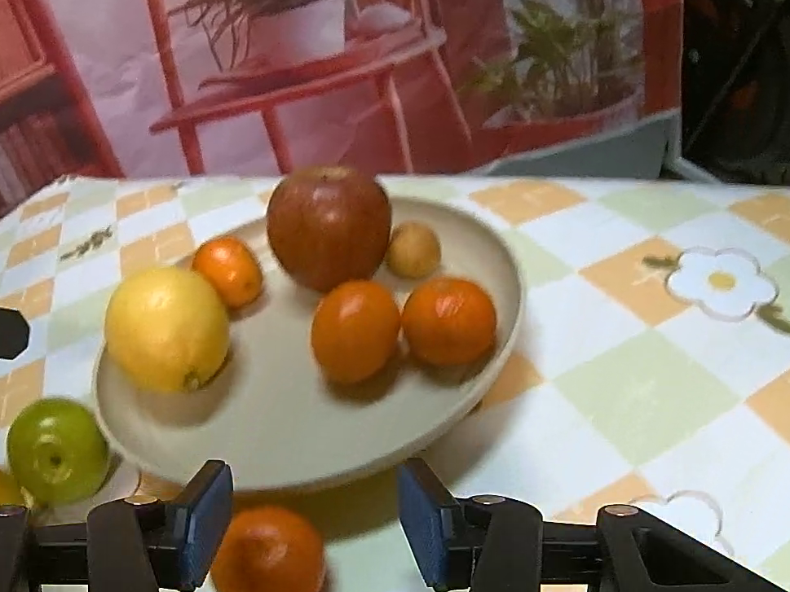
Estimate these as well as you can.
Does the lemon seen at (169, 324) appear somewhere other than left of the photo's centre?
Answer: No.
If someone pokes the left side of the lemon from the camera's perspective, does it slide closer or farther with respect to the mandarin seen at (449, 317)?
Answer: Closer.
